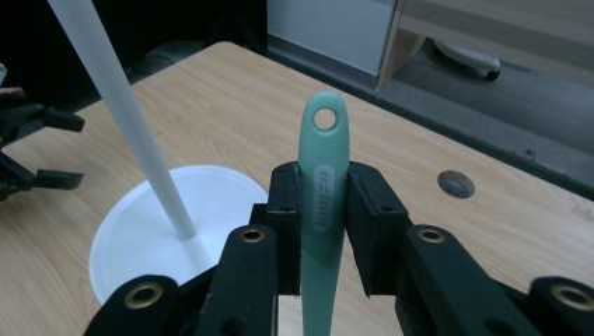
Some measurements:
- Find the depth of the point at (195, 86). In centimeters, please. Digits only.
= 54.9
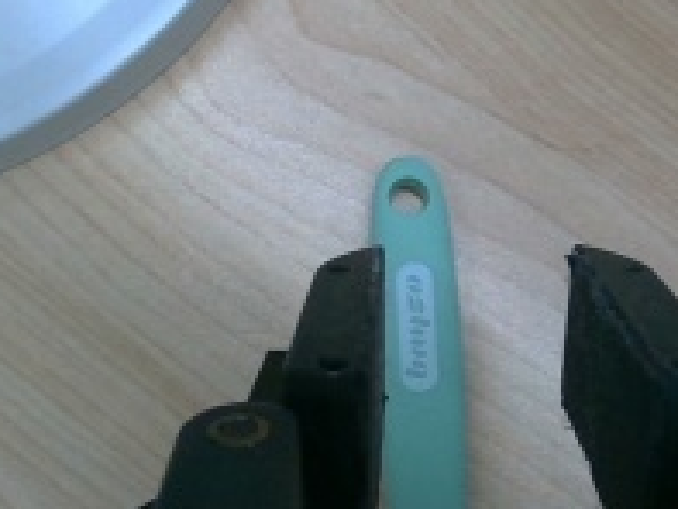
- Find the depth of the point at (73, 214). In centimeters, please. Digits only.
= 15.7
